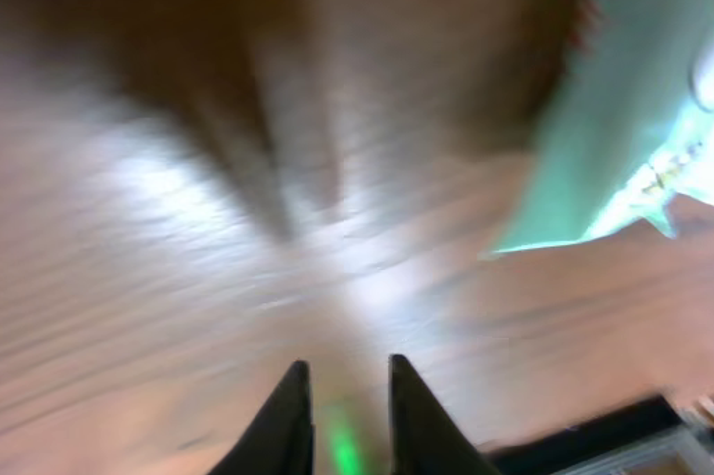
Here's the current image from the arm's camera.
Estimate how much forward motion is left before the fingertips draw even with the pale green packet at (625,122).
0.036 metres.

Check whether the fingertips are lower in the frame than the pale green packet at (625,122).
Yes.

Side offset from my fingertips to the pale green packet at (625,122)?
0.068 metres to the right.

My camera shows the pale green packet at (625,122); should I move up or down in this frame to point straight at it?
Up.

